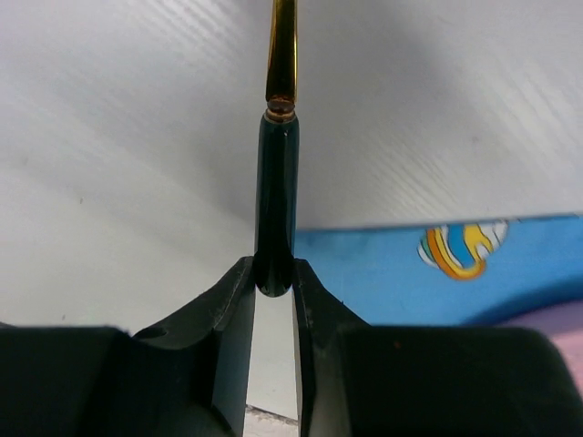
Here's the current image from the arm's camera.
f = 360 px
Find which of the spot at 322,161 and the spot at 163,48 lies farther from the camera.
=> For the spot at 322,161 versus the spot at 163,48, the deeper object is the spot at 322,161.
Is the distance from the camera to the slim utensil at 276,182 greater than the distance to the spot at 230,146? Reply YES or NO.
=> NO.
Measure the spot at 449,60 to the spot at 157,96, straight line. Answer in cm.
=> The spot at 449,60 and the spot at 157,96 are 10.4 cm apart.
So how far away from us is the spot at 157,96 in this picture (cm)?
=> Measured from the camera, the spot at 157,96 is 12.9 cm away.
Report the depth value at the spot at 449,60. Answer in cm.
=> From the viewpoint of this photo, the spot at 449,60 is 12.1 cm away.
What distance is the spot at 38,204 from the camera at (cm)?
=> The range from the camera to the spot at 38,204 is 16.3 cm.
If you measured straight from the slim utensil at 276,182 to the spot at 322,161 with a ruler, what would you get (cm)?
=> The vector from the slim utensil at 276,182 to the spot at 322,161 has a length of 4.7 cm.
